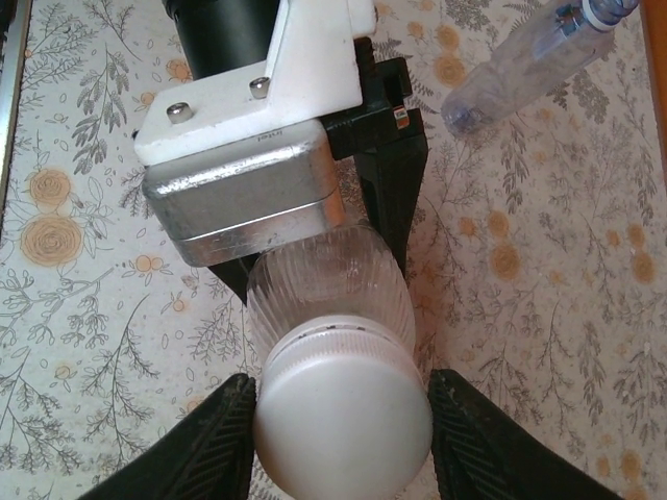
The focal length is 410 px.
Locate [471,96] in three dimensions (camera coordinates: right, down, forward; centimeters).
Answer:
(12.7, -14.7, 37.6)

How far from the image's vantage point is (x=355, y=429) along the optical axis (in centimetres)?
8.3

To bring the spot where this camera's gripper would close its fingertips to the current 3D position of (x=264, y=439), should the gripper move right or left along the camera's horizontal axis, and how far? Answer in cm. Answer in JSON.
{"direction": "left", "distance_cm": 1.7}

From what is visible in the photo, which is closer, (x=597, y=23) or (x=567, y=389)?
(x=597, y=23)

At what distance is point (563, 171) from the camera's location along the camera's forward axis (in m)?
0.467

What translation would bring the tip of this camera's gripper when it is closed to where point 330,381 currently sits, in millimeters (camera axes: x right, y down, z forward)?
(-3, -6, -14)

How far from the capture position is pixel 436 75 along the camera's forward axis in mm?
433

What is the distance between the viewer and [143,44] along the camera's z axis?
342 millimetres

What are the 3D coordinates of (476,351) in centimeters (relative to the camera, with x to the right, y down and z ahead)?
(13.7, 9.5, 39.2)

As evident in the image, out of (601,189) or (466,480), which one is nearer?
(466,480)

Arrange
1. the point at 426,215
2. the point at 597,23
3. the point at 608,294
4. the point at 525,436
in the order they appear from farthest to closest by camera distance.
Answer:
the point at 608,294, the point at 426,215, the point at 597,23, the point at 525,436

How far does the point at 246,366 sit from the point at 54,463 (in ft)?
0.465

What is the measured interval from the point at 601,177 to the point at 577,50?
0.250 meters

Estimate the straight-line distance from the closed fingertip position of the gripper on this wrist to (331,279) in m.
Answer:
0.038

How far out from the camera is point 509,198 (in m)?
0.436

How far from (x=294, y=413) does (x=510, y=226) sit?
0.403m

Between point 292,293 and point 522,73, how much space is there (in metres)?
0.302

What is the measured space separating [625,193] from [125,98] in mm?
557

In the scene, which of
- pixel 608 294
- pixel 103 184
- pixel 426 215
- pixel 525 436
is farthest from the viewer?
pixel 608 294

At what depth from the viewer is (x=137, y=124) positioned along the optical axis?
329 millimetres

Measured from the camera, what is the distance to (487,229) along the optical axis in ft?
1.379

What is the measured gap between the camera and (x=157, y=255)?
31.8 cm

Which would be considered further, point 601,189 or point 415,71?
point 601,189

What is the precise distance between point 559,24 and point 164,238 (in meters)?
0.334

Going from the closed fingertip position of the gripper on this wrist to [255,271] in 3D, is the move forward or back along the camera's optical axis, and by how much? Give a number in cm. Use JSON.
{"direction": "forward", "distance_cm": 5.8}

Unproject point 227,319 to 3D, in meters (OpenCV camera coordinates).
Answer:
(-0.086, 0.053, 0.326)

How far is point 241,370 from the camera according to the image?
0.323 meters
